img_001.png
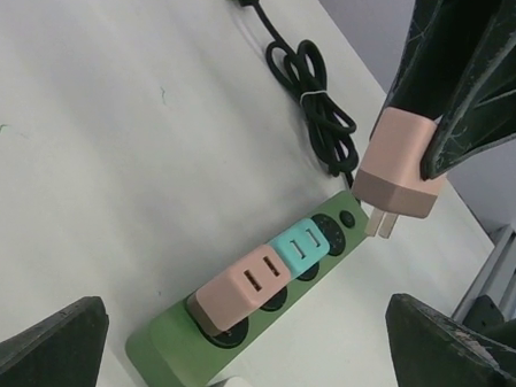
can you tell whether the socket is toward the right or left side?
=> left
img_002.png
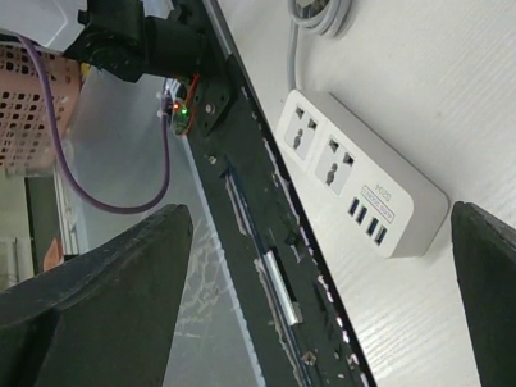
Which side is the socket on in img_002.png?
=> right
